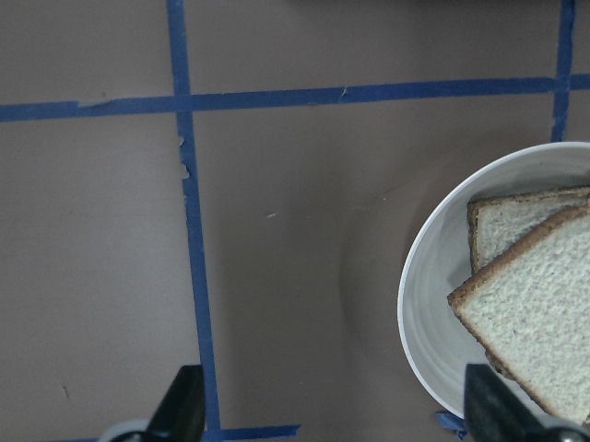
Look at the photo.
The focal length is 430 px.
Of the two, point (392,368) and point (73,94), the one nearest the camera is point (73,94).
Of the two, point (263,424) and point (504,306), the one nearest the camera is point (504,306).
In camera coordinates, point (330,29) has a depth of 10.2 inches.
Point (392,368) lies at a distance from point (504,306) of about 3.7 inches.
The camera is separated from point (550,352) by 10.3 inches.
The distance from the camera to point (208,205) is 11.0 inches.
